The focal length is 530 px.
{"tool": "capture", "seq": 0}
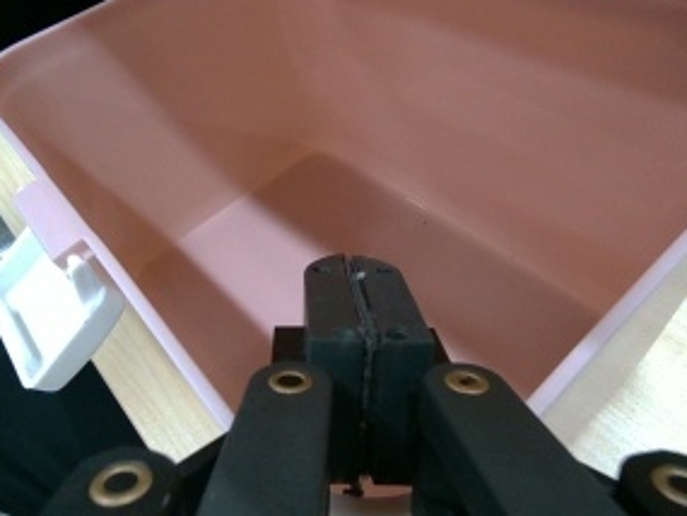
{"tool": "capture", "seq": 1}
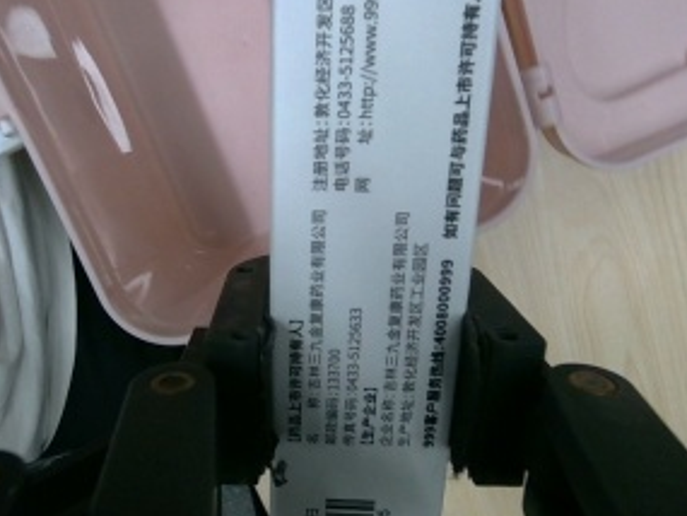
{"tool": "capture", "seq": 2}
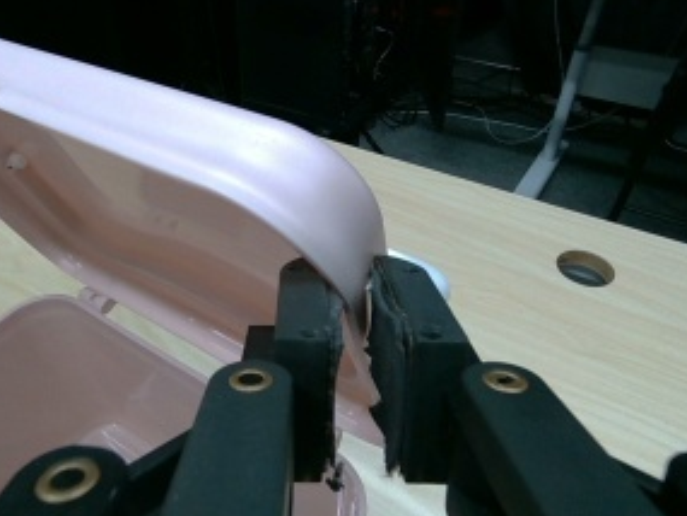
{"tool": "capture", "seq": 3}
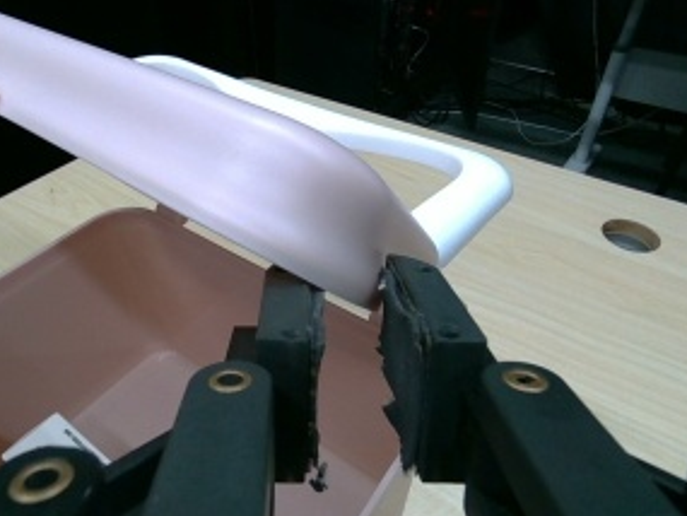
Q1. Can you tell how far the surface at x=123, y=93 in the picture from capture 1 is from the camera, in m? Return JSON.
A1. {"result_m": 0.278}

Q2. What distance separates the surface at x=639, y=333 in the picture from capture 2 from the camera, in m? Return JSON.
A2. {"result_m": 0.439}

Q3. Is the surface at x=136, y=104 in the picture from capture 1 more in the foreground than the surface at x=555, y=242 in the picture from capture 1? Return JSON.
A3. {"result": true}

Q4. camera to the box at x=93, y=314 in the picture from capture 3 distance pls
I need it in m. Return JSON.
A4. {"result_m": 0.309}

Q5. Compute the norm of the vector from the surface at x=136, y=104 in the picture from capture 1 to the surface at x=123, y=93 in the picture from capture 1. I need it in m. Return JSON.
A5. {"result_m": 0.009}

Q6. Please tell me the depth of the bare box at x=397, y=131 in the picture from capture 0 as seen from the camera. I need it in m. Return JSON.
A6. {"result_m": 0.264}

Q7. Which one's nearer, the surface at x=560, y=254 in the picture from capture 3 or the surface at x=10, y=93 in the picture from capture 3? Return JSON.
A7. {"result": "surface at x=10, y=93 in the picture from capture 3"}

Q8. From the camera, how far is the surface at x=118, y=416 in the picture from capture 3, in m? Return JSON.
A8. {"result_m": 0.334}

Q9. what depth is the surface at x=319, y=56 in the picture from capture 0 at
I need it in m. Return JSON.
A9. {"result_m": 0.269}

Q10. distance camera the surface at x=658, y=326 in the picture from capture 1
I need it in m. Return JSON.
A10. {"result_m": 0.344}

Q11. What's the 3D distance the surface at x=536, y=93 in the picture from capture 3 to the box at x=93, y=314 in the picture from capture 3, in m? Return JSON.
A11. {"result_m": 2.187}

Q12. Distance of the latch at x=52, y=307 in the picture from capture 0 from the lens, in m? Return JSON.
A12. {"result_m": 0.133}

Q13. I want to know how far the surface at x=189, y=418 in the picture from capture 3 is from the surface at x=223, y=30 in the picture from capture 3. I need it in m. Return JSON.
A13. {"result_m": 1.718}

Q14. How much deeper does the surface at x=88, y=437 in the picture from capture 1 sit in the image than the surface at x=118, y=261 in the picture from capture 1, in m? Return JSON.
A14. {"result_m": 0.203}

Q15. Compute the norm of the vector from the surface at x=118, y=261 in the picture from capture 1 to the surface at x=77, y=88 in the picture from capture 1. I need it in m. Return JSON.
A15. {"result_m": 0.082}

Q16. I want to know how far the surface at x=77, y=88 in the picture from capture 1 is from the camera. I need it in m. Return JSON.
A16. {"result_m": 0.214}

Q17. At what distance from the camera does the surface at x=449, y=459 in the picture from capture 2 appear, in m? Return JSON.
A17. {"result_m": 0.080}

